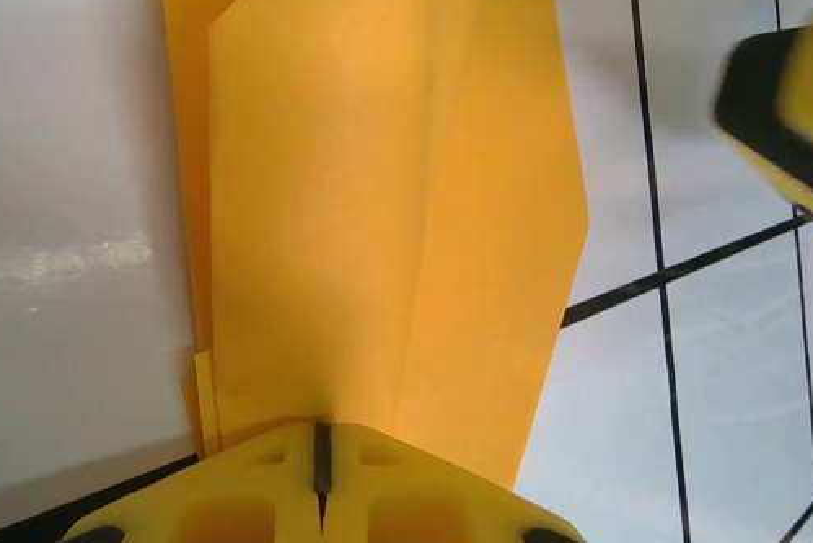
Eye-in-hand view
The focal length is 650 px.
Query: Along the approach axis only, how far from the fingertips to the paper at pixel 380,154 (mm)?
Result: About 11 mm.
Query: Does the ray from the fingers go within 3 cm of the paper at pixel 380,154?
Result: no
